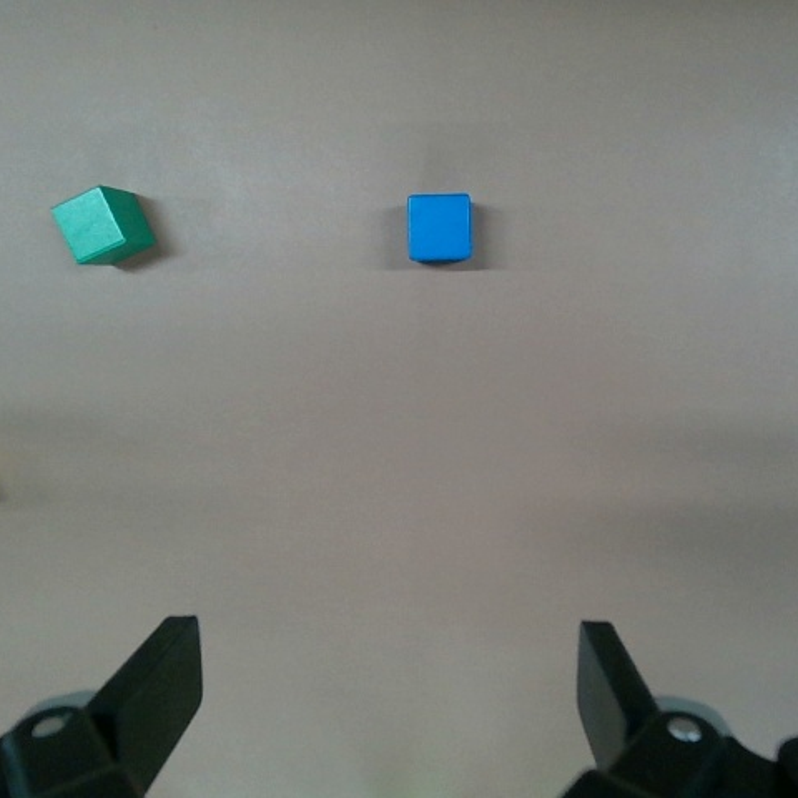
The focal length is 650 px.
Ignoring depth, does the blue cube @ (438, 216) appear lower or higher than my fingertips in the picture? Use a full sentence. The blue cube @ (438, 216) is higher in the picture.
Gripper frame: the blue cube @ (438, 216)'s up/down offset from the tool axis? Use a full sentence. Looking through the wrist camera, the vertical separation between the gripper's forward line and the blue cube @ (438, 216) is 16.3 cm up.
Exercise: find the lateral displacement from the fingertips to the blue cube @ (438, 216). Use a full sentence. The lateral move that lines the hand up with the blue cube @ (438, 216) is 1.3 cm to the right.
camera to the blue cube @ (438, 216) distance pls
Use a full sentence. The image puts the blue cube @ (438, 216) at a depth of 49.7 cm.
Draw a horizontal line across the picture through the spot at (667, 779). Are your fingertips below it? No.
